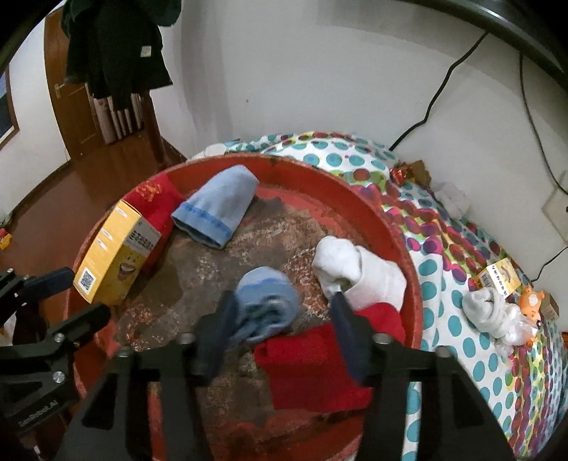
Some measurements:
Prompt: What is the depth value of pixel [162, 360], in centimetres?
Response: 6.0 cm

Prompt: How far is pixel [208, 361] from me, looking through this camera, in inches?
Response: 2.5 in

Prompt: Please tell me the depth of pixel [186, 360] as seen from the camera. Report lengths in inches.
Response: 2.5 in

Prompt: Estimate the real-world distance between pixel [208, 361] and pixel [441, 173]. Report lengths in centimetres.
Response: 50.9 cm

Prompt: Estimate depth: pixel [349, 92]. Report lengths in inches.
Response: 14.6 in

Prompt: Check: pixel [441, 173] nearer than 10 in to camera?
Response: no

